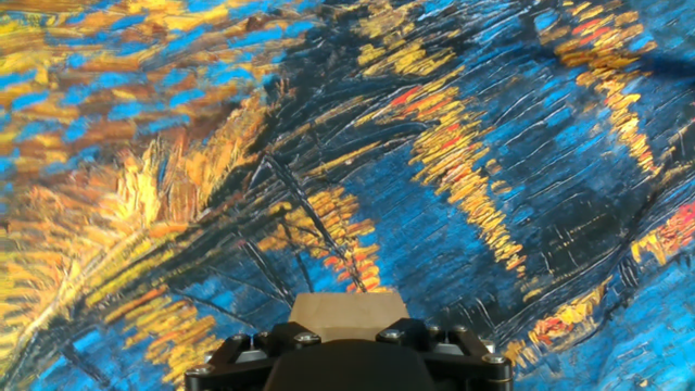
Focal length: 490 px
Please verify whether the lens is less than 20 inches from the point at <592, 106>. Yes
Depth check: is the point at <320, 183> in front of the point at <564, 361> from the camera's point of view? Yes
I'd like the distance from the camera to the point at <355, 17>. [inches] 13.6 inches
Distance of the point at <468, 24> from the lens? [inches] 14.2 inches
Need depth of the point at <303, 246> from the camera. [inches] 14.8 inches
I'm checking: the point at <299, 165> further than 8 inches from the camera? Yes
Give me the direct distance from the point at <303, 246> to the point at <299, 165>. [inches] 2.5 inches
